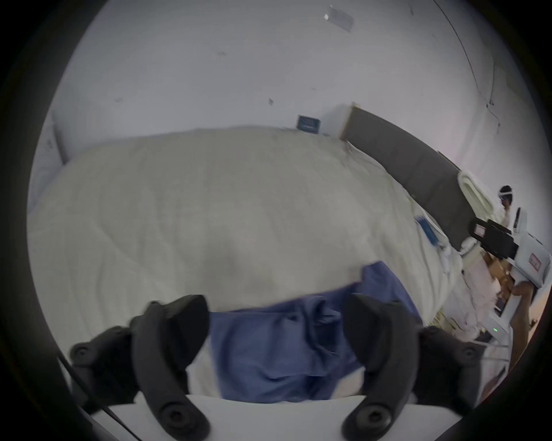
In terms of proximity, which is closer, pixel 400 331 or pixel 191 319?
pixel 400 331

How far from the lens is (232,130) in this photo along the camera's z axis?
78.5 centimetres

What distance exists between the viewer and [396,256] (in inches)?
15.49

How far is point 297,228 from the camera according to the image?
38.8 cm

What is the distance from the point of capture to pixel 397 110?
1059mm

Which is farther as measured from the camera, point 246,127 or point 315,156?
point 246,127

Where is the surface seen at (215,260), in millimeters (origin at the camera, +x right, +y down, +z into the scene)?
(-115, 74, 289)

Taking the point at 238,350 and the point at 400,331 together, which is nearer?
the point at 400,331

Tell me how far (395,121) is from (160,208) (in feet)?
6.456

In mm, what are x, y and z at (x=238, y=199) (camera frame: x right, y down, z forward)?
(-99, -55, 410)

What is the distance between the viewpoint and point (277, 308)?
0.249 m

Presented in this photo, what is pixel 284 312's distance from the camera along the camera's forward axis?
0.243 m

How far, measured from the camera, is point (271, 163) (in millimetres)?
580

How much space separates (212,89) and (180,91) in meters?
0.189

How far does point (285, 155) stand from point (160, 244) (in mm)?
570

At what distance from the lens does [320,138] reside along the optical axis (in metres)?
0.961

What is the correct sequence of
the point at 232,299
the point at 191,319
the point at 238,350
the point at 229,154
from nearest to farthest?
the point at 191,319 → the point at 238,350 → the point at 232,299 → the point at 229,154

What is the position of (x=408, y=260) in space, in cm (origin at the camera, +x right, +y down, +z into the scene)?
(41.2, 12.3, 39.1)

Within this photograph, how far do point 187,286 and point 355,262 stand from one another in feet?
1.195

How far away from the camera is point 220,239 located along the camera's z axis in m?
0.323

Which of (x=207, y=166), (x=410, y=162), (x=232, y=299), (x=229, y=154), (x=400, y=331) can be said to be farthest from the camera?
(x=410, y=162)

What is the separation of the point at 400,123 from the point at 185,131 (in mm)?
1974

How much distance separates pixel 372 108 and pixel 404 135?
0.672 metres
